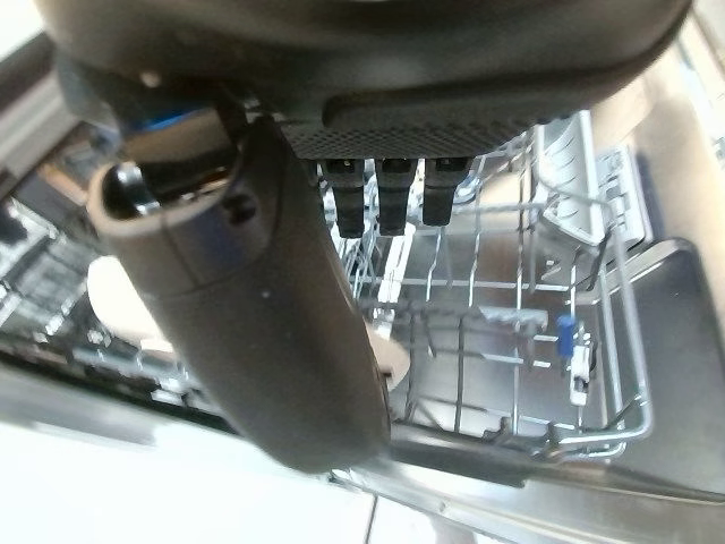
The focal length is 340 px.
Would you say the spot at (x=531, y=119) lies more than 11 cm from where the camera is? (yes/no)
no

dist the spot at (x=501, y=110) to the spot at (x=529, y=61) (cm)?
1.1 cm

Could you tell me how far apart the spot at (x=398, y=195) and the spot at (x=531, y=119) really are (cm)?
9.5 cm

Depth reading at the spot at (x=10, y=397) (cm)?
18.8 cm

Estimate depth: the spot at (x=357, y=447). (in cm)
8.8 cm

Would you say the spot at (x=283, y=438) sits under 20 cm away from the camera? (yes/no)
yes

